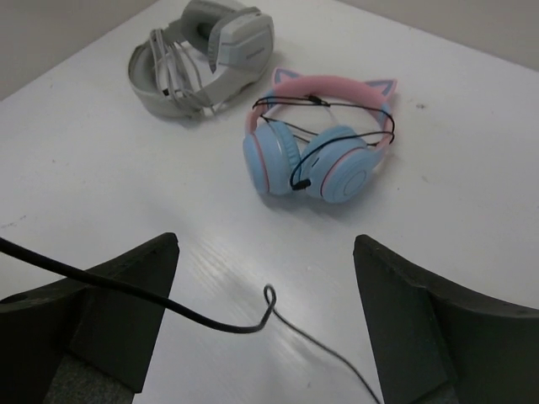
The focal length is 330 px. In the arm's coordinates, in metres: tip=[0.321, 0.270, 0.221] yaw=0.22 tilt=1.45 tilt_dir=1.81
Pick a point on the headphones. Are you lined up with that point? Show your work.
Headphones: pixel (229, 31)
Spot straight below the gripper: (300, 333)
Offset right in the image ~ -0.073 m
Offset up in the image ~ 0.351 m
Image right, in the arm's axes = (cos(yaw), sin(yaw)) = (cos(0.22), sin(0.22)) = (0.976, 0.218)
Image up, in the arm's axes = (-sin(yaw), cos(yaw)) = (-0.218, 0.976)
Move = offset right * image right + offset up * image up = -0.073 * (0.976, 0.218) + 0.351 * (-0.218, 0.976) = (-0.148, 0.327) m
Target = tip + move = (0.321, 0.270) + (-0.148, 0.327) = (0.173, 0.597) m
Distance to move = sqrt((-0.148)**2 + 0.327**2) = 0.359 m
Lined up (within 0.02 m)? 0.359 >= 0.02, so no
